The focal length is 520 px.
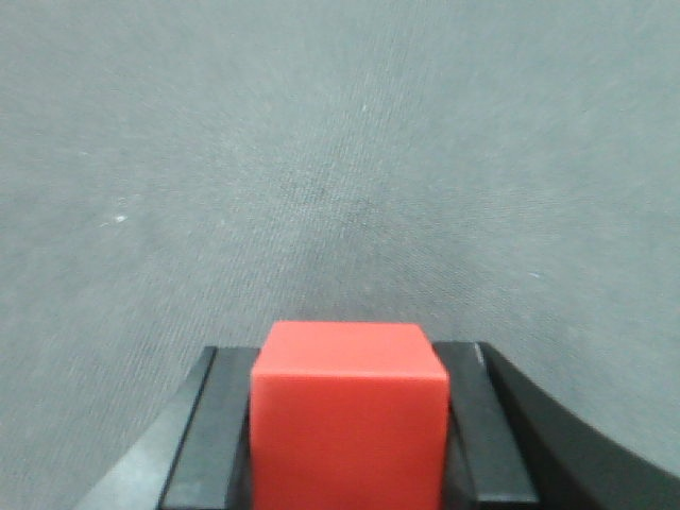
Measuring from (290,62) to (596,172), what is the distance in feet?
0.61

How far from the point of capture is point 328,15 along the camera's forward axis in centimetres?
32.8

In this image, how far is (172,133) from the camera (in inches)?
11.39

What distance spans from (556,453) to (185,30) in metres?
0.32

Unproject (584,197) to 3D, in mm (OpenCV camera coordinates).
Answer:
(131, -22, 283)

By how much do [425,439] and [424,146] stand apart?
0.737 feet

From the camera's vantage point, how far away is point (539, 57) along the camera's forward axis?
321 millimetres

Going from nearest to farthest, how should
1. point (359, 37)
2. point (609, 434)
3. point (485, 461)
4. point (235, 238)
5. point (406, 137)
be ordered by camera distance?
point (485, 461), point (609, 434), point (235, 238), point (406, 137), point (359, 37)

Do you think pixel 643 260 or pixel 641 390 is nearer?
pixel 641 390

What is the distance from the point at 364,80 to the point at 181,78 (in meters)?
0.11

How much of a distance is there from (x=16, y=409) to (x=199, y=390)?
18.6 centimetres

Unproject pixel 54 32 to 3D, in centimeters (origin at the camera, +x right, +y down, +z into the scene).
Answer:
(-16.7, -12.1, 31.0)

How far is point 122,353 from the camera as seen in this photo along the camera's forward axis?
0.24 meters

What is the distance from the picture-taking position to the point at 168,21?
1.047 ft

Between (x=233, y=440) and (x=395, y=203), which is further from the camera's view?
(x=395, y=203)

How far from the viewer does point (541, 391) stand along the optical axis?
0.301ft

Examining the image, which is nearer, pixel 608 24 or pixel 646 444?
pixel 646 444

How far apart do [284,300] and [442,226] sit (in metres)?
0.09

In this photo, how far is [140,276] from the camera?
0.26 meters

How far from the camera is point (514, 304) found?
0.26 meters

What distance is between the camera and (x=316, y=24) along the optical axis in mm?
325

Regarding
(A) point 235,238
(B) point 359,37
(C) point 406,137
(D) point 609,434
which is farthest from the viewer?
(B) point 359,37

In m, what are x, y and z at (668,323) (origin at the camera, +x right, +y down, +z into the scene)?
(0.159, 0.041, 0.256)
